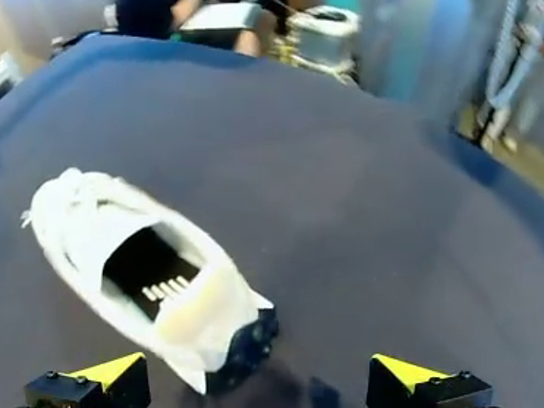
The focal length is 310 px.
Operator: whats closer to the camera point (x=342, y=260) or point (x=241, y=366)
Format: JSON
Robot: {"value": "point (x=241, y=366)"}
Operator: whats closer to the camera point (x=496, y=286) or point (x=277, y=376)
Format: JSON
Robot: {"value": "point (x=277, y=376)"}
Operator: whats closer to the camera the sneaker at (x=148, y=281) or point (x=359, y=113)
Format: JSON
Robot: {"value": "sneaker at (x=148, y=281)"}
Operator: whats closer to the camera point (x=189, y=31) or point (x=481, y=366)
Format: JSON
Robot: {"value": "point (x=481, y=366)"}
